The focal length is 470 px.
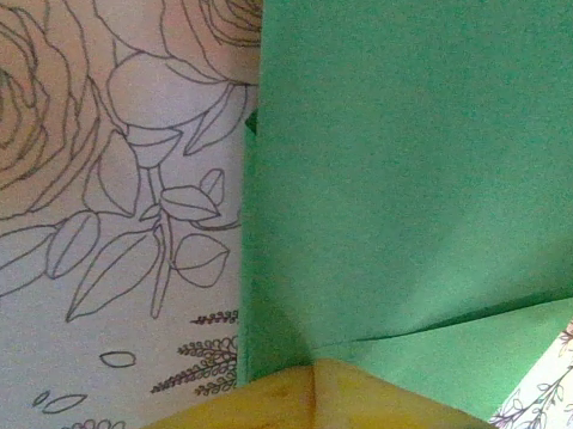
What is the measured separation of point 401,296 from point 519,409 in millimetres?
66

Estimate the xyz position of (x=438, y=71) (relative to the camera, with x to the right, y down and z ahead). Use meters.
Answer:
(0.028, -0.026, 0.084)

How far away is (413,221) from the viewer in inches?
3.56

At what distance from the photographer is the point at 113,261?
2.83 inches

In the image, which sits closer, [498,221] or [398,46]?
[398,46]

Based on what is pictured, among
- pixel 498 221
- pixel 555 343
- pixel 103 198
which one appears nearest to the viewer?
pixel 103 198

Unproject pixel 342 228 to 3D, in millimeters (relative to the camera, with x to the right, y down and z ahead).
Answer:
(10, 3, 85)

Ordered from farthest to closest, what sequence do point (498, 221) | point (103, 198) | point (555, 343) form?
point (555, 343)
point (498, 221)
point (103, 198)

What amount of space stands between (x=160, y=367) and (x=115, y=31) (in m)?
0.053

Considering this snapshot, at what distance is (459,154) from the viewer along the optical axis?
9.1cm

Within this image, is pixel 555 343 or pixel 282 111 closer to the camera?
pixel 282 111

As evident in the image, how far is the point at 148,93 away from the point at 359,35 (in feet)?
0.115

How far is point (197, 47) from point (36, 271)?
40mm

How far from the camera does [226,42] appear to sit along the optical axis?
70 millimetres

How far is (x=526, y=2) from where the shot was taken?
0.088 metres

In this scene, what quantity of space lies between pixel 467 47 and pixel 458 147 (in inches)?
0.74

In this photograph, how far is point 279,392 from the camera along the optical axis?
3.05 inches

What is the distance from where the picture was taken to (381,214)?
8.7 cm

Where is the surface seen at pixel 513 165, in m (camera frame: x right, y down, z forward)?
(0.049, -0.011, 0.098)

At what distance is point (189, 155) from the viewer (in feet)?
0.237

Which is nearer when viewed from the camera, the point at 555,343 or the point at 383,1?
the point at 383,1

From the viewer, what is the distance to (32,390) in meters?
0.072

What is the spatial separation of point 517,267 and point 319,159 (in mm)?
60
